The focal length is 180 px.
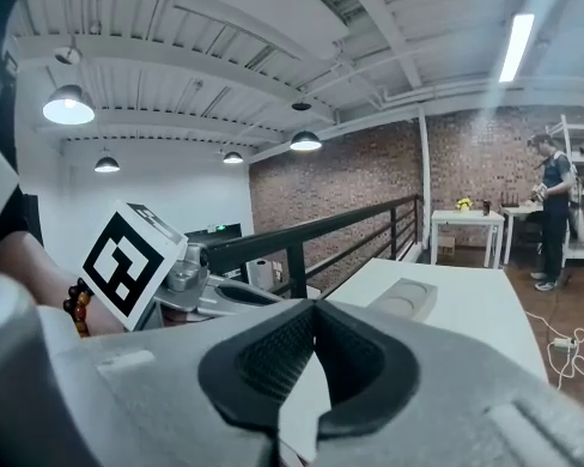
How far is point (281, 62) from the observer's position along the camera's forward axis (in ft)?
6.083

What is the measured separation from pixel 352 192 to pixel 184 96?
12.168 feet

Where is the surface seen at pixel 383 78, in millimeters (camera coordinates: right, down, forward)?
(1431, -2506, 2072)

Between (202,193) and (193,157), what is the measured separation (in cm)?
110.9

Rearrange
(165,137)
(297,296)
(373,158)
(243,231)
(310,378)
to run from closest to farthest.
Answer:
(310,378), (297,296), (373,158), (165,137), (243,231)

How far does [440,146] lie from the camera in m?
2.193

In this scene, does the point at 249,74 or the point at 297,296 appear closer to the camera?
the point at 297,296

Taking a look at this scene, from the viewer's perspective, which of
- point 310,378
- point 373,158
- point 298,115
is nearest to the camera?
point 310,378

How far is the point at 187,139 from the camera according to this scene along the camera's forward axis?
457.1 cm

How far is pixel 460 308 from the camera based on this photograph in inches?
14.92

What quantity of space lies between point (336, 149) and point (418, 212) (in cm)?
220.6

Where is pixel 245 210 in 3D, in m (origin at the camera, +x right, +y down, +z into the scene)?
(-1.634, -0.802, 6.333)

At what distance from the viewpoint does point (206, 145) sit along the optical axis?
4.967 meters

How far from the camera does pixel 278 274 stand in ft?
20.508

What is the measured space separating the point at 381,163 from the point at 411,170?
0.600m

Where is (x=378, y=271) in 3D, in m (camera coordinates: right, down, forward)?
(0.363, 0.167, 0.713)

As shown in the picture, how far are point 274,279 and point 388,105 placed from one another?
5.962 m

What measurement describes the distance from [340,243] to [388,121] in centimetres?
278.0

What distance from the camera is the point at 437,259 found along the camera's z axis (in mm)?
2211

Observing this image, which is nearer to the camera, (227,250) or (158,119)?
(227,250)

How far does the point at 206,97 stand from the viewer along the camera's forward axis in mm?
2581

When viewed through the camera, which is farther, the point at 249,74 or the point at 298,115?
the point at 298,115

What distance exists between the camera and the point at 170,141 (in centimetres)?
431.3
